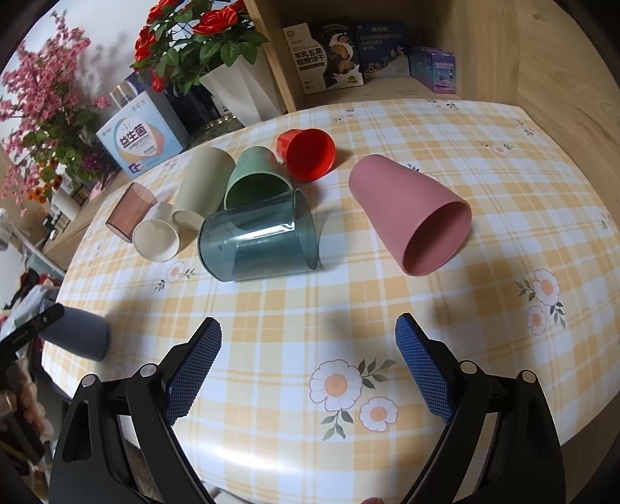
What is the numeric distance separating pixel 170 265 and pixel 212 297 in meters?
0.100

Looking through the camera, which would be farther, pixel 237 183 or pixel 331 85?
pixel 331 85

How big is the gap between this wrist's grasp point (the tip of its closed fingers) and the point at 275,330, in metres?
0.076

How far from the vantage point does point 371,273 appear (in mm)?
202

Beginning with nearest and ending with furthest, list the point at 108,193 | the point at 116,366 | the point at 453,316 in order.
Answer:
1. the point at 453,316
2. the point at 116,366
3. the point at 108,193

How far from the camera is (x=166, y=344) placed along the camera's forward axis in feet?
0.707

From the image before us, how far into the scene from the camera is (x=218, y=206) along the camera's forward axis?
293 mm

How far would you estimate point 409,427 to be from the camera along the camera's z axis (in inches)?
4.90

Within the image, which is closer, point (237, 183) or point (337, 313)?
point (337, 313)

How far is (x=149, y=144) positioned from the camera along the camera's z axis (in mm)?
565

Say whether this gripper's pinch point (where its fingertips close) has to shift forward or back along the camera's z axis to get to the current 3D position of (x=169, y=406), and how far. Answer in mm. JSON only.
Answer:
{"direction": "back", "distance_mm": 69}

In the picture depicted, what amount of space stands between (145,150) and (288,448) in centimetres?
81.9

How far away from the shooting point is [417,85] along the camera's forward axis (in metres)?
0.488

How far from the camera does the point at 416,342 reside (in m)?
0.089

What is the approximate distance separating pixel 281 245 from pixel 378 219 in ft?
0.255

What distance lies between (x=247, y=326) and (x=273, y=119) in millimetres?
436

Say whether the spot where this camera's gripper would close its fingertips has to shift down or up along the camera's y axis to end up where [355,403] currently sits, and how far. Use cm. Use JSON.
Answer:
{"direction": "down", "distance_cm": 6.9}

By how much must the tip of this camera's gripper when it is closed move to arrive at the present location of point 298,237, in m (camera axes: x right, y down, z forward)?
(-0.007, -0.050, 0.043)

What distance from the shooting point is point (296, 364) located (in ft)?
0.573

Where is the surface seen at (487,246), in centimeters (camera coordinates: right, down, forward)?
(17.3, -1.0, 18.0)

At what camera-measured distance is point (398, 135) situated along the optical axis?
31.2cm

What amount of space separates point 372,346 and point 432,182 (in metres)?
0.132

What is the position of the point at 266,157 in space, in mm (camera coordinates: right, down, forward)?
(-43, -110, 247)

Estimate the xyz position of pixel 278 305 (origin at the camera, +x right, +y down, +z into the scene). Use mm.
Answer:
(-25, 43, 209)

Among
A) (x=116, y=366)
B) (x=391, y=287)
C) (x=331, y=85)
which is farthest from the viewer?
(x=331, y=85)

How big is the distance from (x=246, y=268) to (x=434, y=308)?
0.158 meters

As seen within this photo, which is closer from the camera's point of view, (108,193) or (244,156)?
(244,156)
